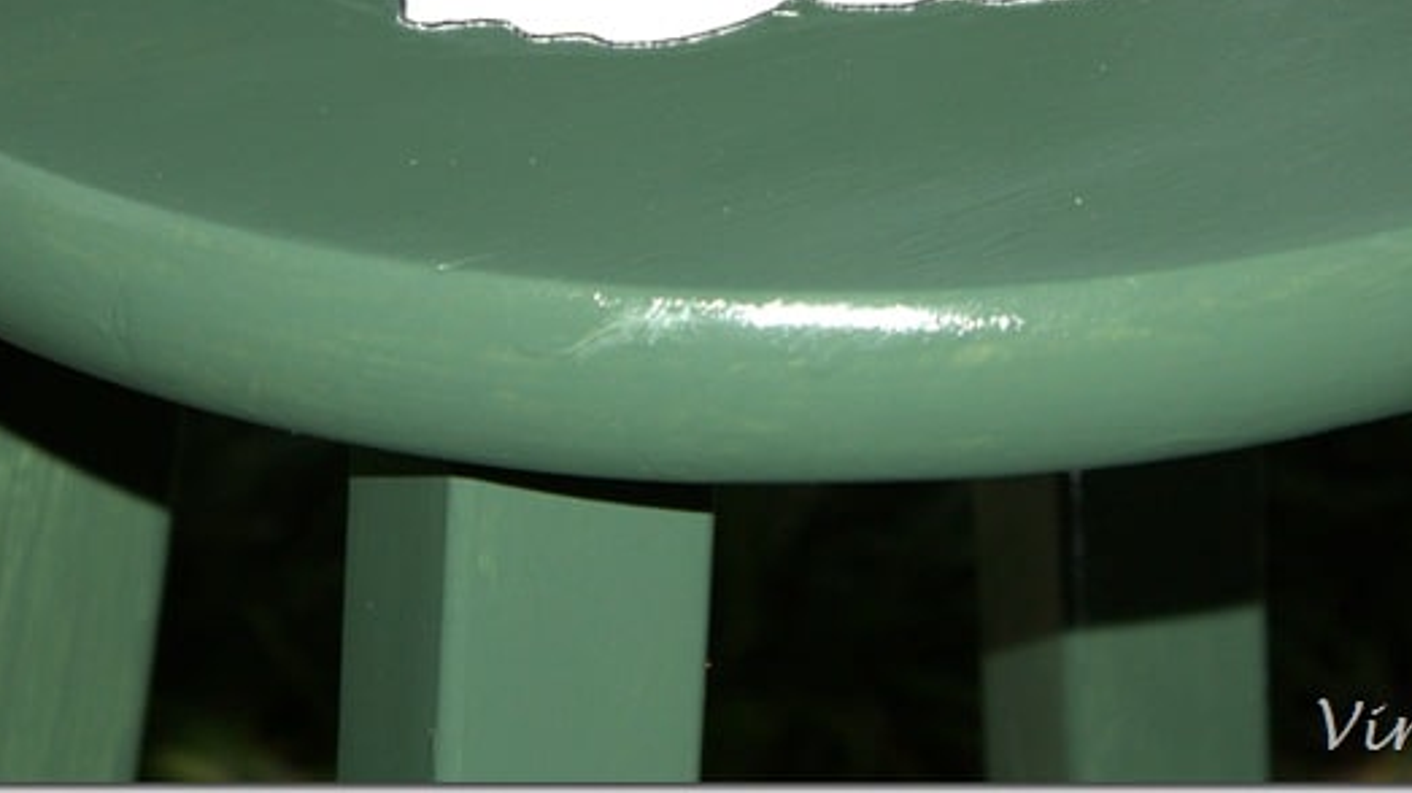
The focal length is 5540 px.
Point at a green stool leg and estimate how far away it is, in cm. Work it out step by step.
Location: (1124, 624)
Endpoints: (1110, 780), (1143, 467)
Size in pixels = sqrt((1143 - 1110)**2 + (780 - 467)**2) = 315 px
True size ~ 4.9 cm
Depth = focal length * true size / size in pixels = 5540 * 4.9 / 315 = 86.2 cm
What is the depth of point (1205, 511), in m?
0.861
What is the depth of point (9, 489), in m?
0.753
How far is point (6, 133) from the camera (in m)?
0.629
